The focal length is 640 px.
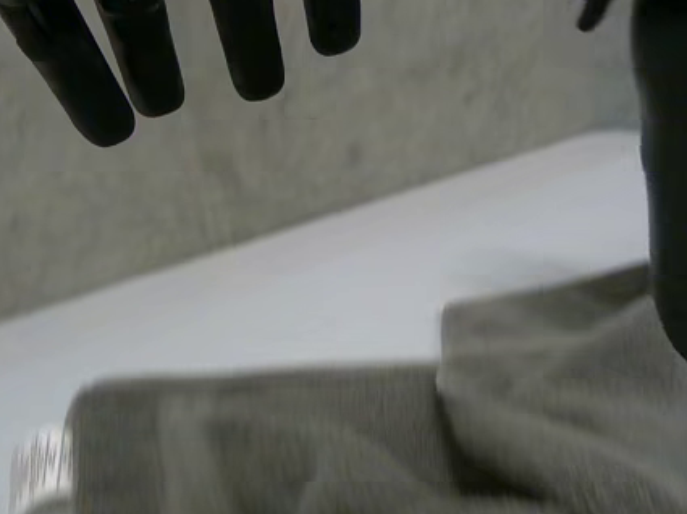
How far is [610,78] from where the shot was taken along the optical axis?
40.59 inches

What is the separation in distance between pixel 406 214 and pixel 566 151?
1.015ft

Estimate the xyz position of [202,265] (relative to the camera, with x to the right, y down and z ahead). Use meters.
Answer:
(-0.166, 0.010, 0.746)

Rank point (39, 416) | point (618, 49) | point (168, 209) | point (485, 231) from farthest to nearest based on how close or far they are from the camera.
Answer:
point (618, 49)
point (168, 209)
point (485, 231)
point (39, 416)

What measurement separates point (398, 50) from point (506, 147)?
23.6 centimetres

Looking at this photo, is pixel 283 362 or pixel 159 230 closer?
pixel 283 362

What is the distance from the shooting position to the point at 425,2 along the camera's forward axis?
2.798 ft

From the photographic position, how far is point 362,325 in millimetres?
511

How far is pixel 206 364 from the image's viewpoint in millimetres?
493

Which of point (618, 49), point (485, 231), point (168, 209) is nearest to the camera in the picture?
point (485, 231)

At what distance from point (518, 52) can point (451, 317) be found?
23.38 inches

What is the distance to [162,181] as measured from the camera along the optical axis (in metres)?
0.75

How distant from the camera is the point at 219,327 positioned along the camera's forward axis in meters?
0.56

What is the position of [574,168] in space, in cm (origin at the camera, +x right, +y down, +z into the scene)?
(30.1, -11.5, 82.7)

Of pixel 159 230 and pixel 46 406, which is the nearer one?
pixel 46 406

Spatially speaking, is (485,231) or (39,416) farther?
(485,231)

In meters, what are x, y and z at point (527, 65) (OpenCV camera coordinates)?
(0.276, -0.288, 0.952)

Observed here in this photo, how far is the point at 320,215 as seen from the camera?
0.85 meters

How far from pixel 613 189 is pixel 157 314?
51.2 cm

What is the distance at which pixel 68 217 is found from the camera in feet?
2.32

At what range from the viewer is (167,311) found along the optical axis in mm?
624

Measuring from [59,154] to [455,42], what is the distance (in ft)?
1.77

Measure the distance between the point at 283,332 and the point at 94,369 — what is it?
16.1cm
